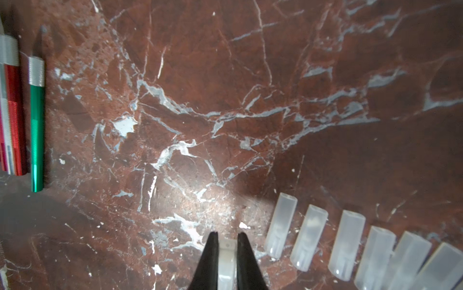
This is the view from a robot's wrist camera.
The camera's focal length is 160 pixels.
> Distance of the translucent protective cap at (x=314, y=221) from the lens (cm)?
10.9 centimeters
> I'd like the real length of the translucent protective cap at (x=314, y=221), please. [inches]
1.6 inches
